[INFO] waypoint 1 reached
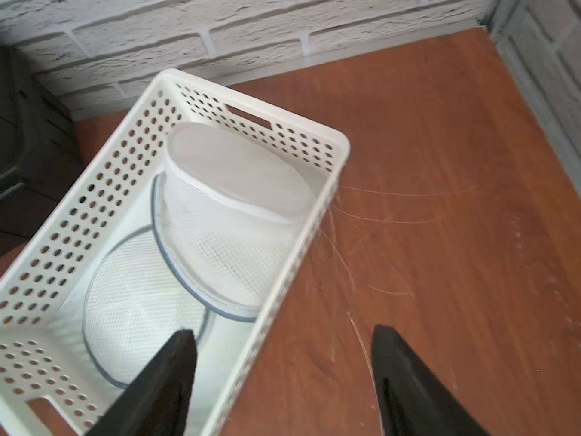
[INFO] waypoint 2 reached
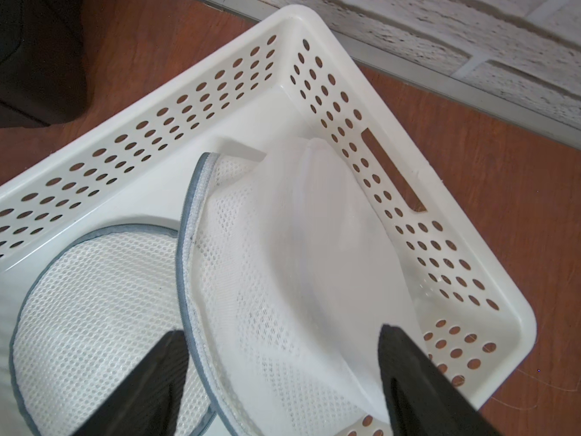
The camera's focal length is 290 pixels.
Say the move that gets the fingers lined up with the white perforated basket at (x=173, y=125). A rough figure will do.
Left 8 cm, then up 3 cm
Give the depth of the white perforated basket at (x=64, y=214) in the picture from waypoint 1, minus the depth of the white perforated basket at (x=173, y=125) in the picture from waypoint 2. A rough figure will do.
10 cm
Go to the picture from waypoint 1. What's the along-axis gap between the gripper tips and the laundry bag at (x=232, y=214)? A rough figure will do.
16 cm
